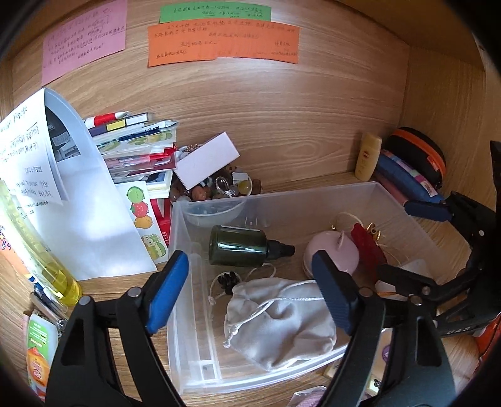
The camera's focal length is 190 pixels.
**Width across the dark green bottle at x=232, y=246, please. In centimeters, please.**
~3.9 centimeters.

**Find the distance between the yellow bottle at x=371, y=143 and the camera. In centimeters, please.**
~31.2 centimeters.

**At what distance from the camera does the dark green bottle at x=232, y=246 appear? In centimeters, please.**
~18.0 centimeters.

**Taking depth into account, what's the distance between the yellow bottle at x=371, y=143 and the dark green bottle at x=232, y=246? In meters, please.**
~0.327 meters.

